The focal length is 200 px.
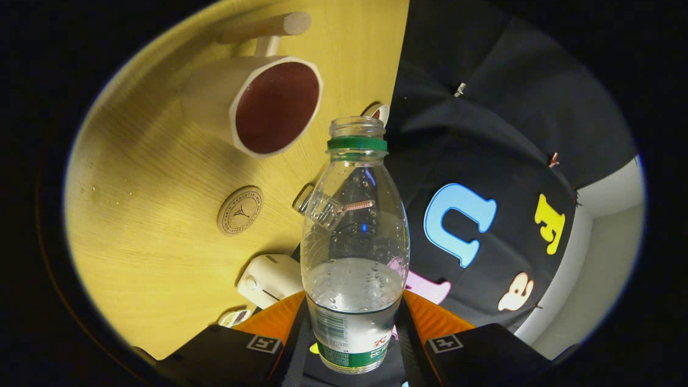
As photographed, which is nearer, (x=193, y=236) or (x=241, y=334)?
(x=241, y=334)

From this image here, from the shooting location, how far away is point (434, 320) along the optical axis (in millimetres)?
80

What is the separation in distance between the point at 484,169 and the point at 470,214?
26.9 cm

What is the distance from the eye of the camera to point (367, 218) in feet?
0.290

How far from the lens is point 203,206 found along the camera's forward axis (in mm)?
207

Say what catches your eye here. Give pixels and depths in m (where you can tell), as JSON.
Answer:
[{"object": "bottle", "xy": [355, 250], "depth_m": 0.087}, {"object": "table", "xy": [144, 237]}]

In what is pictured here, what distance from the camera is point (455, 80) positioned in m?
0.714

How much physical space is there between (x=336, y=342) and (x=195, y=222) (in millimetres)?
226

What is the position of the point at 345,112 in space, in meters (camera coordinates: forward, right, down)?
(0.419, 0.000, -0.211)

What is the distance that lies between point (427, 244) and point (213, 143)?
72.6 cm

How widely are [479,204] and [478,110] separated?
1.830 feet

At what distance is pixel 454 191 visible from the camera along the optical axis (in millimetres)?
729

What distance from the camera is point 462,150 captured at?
2.581ft

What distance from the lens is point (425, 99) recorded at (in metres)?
0.854

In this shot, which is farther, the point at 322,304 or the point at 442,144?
the point at 442,144

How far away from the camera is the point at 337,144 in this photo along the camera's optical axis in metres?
0.095

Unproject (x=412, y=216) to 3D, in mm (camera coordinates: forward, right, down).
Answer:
(710, 254, 94)

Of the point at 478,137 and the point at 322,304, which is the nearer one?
the point at 322,304
